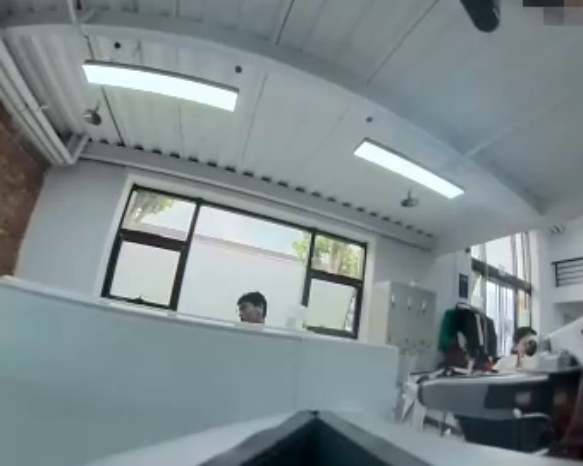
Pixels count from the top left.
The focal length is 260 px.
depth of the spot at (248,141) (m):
2.8
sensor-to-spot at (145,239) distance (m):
3.1
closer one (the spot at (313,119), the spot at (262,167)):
spot at (313,119)
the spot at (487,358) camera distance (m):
3.3
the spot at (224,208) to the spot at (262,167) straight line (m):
0.8
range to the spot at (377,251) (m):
3.8
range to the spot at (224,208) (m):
3.5
